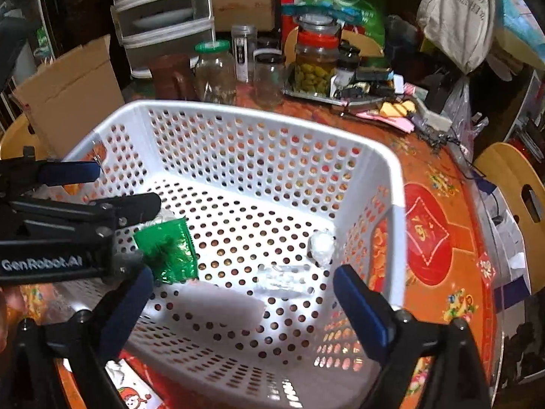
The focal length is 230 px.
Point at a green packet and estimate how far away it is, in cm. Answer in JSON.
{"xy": [167, 247], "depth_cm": 22.1}
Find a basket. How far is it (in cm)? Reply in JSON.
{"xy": [255, 181], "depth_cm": 27.0}
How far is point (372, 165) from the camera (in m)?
0.183
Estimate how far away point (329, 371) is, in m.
0.122
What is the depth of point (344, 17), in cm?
60.6
